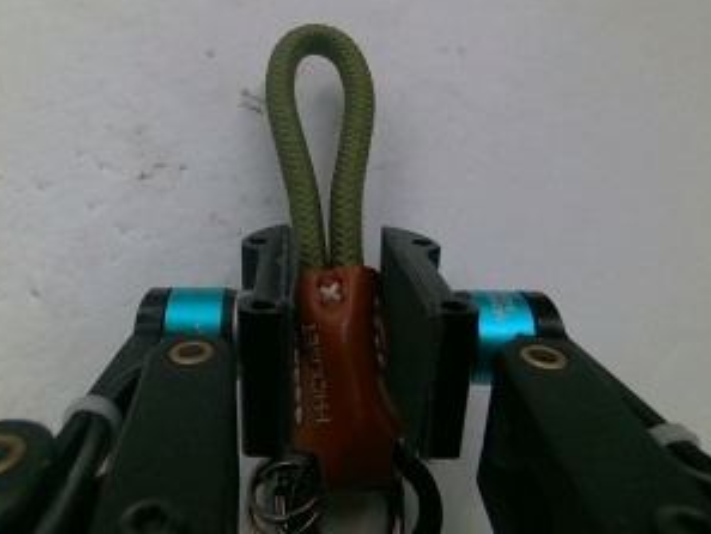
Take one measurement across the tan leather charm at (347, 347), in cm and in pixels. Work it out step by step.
Real size ~ 3.7 cm
Edges: (347, 267), (347, 487)
Apparent size = 487 - 267 = 220 px
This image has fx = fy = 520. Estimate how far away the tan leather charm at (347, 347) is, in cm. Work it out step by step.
Depth = focal length * real size / apparent size = 520 * 3.7 / 220 = 8.7 cm
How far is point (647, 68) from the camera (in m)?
0.14
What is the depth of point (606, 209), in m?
0.13
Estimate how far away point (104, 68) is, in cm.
14.8
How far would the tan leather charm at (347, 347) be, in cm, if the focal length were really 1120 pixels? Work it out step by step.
Depth = focal length * real size / apparent size = 1120 * 3.7 / 220 = 18.8 cm
